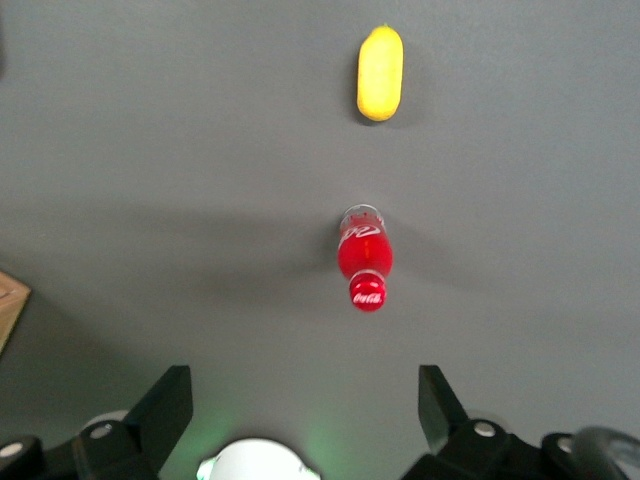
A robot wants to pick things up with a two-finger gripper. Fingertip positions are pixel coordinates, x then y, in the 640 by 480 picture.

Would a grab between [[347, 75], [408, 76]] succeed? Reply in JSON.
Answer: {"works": true}

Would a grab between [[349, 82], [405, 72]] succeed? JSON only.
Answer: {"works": true}

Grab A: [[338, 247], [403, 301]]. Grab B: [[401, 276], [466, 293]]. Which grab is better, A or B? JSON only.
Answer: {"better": "A", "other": "misses"}

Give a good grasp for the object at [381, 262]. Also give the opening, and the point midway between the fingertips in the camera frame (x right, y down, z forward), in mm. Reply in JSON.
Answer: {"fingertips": [[335, 277], [394, 267]], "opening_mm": 49, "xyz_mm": [32, 26, 313]}

